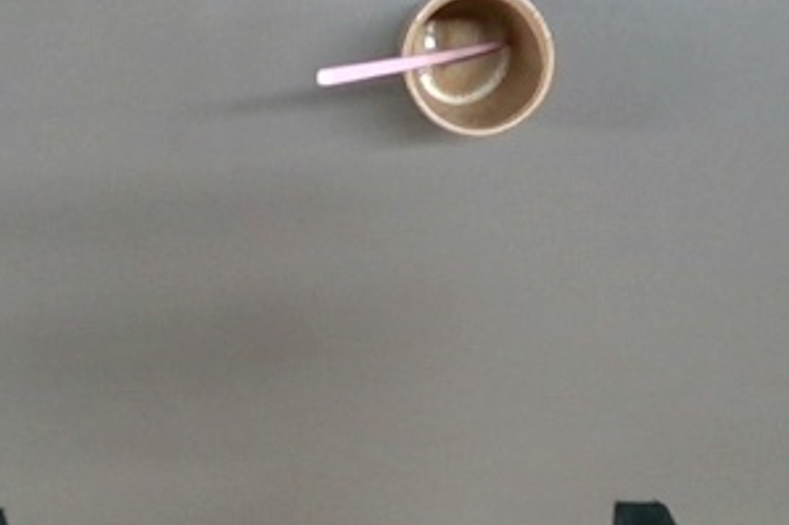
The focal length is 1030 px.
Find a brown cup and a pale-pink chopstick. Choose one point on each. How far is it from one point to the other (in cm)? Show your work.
Brown cup: at (484, 96), depth ≈ 65.6 cm
Pale-pink chopstick: at (365, 69), depth ≈ 64.8 cm
Gap in the image plane ≈ 7.8 cm
Depth gap = 65.6 - 64.8 = 0.8 cm
Distance = sqrt(gap in the image plane^2 + depth gap^2) = sqrt(7.8^2 + 0.8^2) = 7.8 cm
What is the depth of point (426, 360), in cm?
69.4
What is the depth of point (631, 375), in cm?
69.3
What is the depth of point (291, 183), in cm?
67.9
